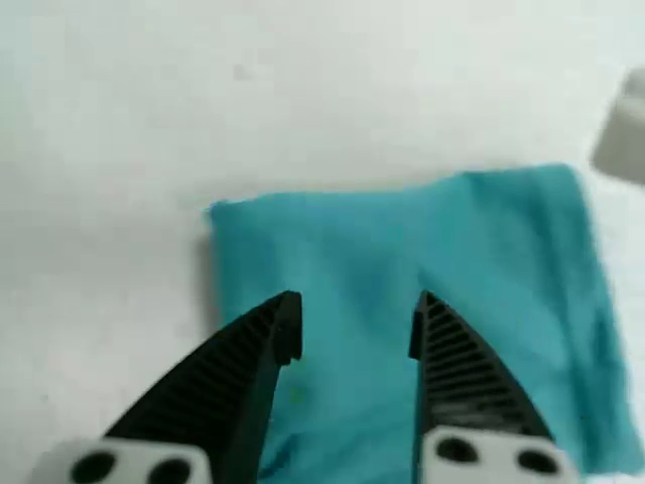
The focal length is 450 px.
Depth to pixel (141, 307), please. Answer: In camera coordinates, pixel (141, 307) has a depth of 20.9 cm.
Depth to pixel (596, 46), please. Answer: In camera coordinates, pixel (596, 46) has a depth of 21.7 cm.
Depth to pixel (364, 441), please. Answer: In camera coordinates, pixel (364, 441) has a depth of 20.7 cm.
